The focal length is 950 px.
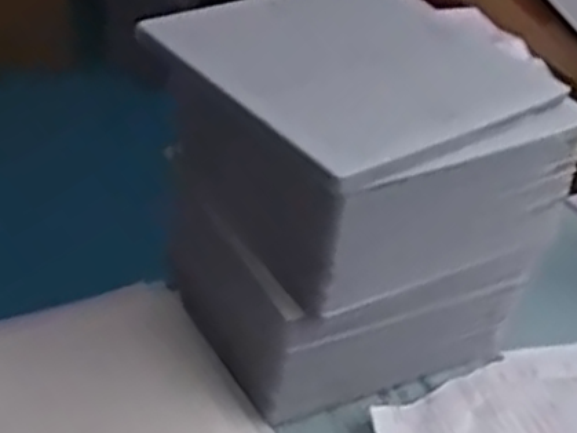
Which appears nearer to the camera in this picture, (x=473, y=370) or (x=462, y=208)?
(x=462, y=208)

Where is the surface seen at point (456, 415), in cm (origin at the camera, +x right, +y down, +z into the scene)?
(10.8, 12.7, 60.5)

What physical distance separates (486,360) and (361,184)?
0.23 meters

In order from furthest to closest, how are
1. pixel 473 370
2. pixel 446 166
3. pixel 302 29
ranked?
1. pixel 473 370
2. pixel 302 29
3. pixel 446 166

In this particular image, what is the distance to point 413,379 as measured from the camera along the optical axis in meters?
0.62

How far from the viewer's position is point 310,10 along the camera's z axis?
23.16 inches

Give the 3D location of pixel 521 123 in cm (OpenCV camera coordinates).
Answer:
(12.9, -5.1, 52.9)

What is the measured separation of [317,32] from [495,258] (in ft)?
0.56

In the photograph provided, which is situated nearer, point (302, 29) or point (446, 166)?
point (446, 166)

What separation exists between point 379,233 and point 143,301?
20.7 centimetres

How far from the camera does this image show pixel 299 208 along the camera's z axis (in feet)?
1.62

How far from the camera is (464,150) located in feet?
1.66

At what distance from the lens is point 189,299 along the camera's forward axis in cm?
65.0

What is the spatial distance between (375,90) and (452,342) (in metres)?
0.18

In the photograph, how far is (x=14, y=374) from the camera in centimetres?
59.3

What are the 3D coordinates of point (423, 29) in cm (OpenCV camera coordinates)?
(8.5, -11.7, 60.4)

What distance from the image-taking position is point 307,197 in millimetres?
479

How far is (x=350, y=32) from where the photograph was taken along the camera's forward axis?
0.58 meters

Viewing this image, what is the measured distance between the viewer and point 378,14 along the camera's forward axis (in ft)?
1.97

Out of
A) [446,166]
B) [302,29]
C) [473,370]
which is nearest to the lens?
[446,166]

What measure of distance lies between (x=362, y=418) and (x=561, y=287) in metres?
0.28

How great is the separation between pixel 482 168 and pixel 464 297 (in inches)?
3.89
